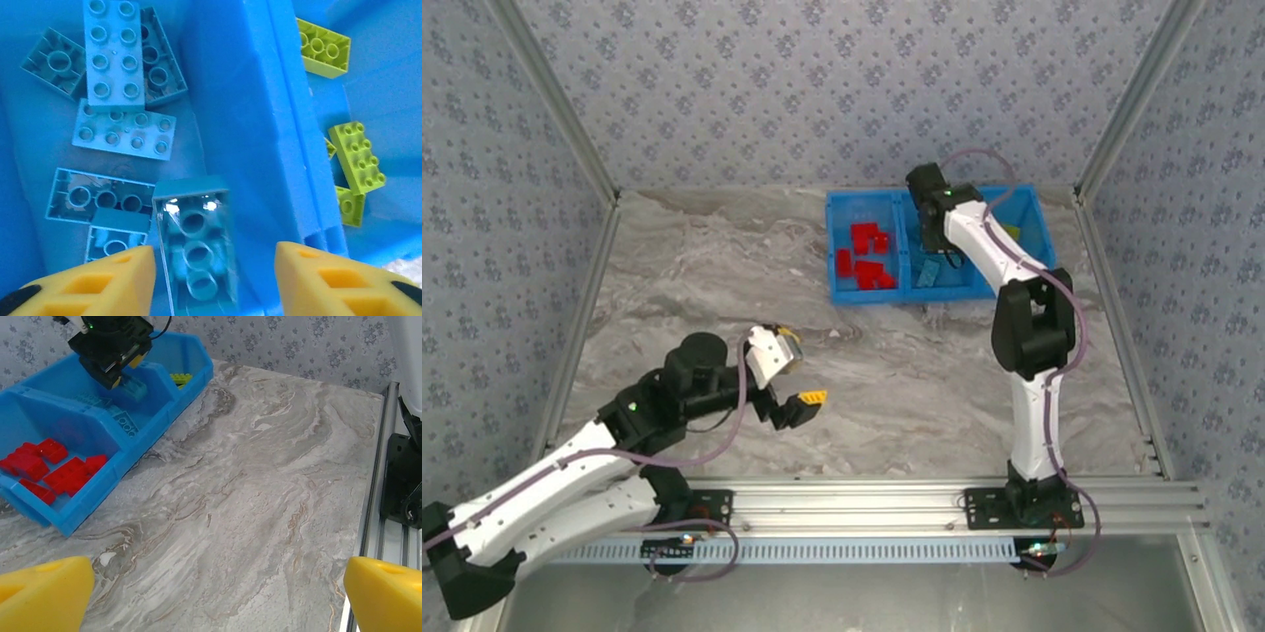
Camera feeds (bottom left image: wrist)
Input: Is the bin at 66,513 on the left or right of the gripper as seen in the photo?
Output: Going by the photo, left.
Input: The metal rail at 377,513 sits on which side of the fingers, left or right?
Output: From what I can see, right.
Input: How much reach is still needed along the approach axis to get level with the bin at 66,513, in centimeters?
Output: Approx. 20.5cm.
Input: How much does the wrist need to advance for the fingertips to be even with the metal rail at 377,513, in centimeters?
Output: 25.4cm forward.
